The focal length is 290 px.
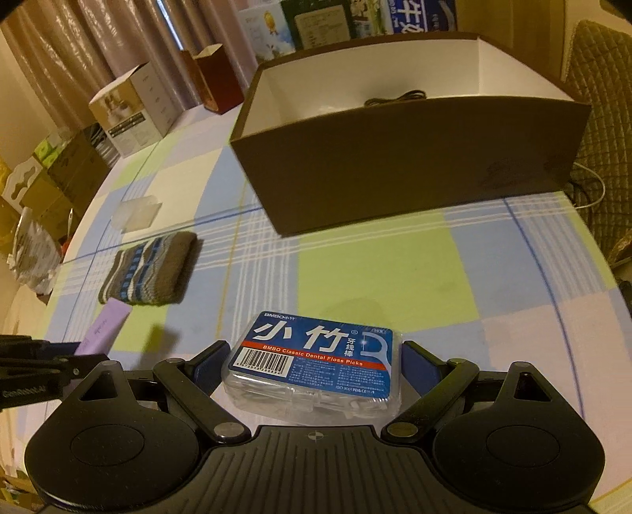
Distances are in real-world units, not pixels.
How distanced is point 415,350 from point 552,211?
0.851 ft

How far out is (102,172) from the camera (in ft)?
3.713

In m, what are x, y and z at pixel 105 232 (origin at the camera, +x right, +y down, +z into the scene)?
(-0.368, -0.070, 0.425)

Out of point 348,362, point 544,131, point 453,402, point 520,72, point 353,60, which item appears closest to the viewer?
point 453,402

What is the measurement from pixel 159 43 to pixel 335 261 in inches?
59.73

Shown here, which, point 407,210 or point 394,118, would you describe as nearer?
point 394,118

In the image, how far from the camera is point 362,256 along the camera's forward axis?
0.266 metres

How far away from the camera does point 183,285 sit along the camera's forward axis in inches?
11.97

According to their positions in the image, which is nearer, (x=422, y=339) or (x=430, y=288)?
(x=422, y=339)

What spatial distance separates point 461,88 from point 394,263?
357 mm

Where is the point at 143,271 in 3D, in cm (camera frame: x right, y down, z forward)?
(-19.9, -0.1, 30.5)

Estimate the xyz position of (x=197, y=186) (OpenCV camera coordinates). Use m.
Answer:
(-0.175, -0.129, 0.408)

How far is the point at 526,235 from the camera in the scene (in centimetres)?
23.0

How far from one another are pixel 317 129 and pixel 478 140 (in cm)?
13.8

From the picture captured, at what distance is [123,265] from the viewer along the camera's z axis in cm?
32.8

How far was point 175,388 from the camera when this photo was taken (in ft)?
0.241

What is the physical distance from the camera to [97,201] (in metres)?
0.510

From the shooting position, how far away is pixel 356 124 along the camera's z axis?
0.654 feet

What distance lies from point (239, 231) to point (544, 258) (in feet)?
1.053

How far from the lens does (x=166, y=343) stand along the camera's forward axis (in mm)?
266

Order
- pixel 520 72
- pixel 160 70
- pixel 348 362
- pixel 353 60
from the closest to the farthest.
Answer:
1. pixel 348 362
2. pixel 520 72
3. pixel 353 60
4. pixel 160 70

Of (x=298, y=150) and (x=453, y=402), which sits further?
(x=298, y=150)

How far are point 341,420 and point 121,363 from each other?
0.276 metres
